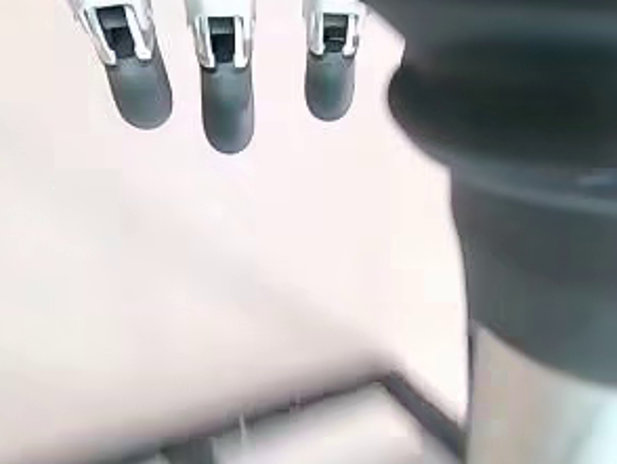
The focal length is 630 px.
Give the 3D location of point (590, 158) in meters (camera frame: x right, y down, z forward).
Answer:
(0.022, -0.006, 0.052)

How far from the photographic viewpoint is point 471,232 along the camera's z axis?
6.5cm

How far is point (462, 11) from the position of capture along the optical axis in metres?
0.051

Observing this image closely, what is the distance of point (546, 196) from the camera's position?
0.056 metres

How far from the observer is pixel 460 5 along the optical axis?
0.050m

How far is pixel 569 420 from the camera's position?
67 millimetres

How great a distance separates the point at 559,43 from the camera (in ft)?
0.164

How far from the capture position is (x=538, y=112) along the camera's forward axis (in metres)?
0.052

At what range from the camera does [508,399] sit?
7.1 centimetres

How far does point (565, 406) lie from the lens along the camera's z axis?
0.067 meters
